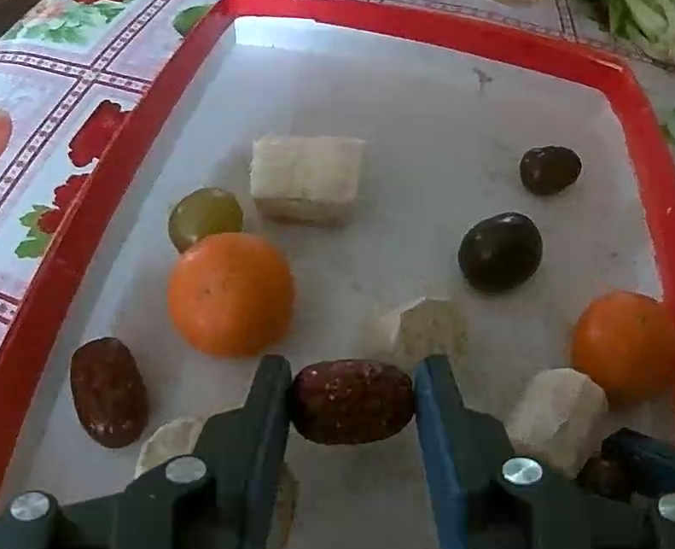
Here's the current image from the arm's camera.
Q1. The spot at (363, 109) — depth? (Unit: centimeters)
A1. 21.6 centimeters

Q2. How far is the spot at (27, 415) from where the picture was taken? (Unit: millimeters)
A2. 131 millimeters

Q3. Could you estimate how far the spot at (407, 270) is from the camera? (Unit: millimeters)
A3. 174 millimeters

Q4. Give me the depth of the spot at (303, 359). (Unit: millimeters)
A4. 155 millimeters

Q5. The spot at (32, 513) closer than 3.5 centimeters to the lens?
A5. no

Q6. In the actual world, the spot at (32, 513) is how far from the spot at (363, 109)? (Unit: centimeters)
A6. 19.4 centimeters

